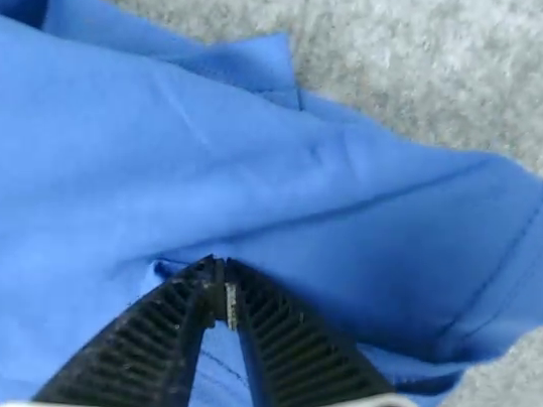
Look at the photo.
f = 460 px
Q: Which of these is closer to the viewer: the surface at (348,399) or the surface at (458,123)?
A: the surface at (348,399)
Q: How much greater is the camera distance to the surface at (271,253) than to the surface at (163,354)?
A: 4.8 centimetres
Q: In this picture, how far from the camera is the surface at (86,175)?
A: 13.4 centimetres
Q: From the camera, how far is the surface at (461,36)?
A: 12.6 centimetres
